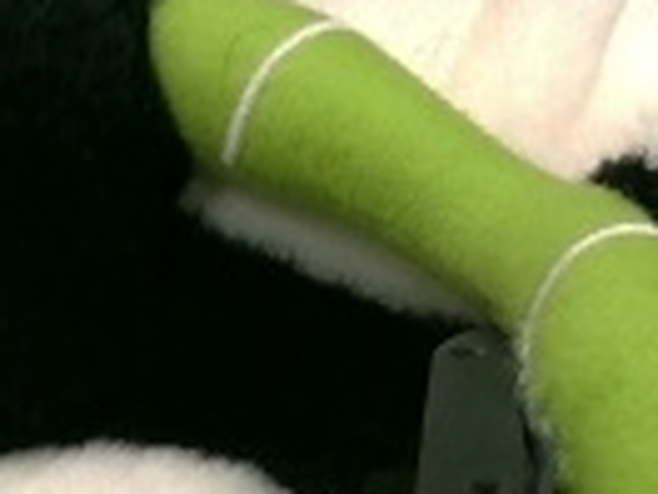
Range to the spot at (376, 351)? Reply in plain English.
The range from the camera to the spot at (376, 351) is 13.3 cm.
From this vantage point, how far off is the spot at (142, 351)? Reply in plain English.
From the viewpoint of this photo, the spot at (142, 351) is 14.1 cm away.
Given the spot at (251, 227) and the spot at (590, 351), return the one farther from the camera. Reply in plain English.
Of the spot at (251, 227) and the spot at (590, 351), the one with the larger depth is the spot at (251, 227).
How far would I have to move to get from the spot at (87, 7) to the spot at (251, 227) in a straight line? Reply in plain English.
The spot at (87, 7) and the spot at (251, 227) sit about 3.1 cm from each other.
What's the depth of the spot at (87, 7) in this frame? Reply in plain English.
The camera depth at the spot at (87, 7) is 13.3 cm.
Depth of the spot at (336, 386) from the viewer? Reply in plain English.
The spot at (336, 386) appears at a camera distance of 13.7 cm.
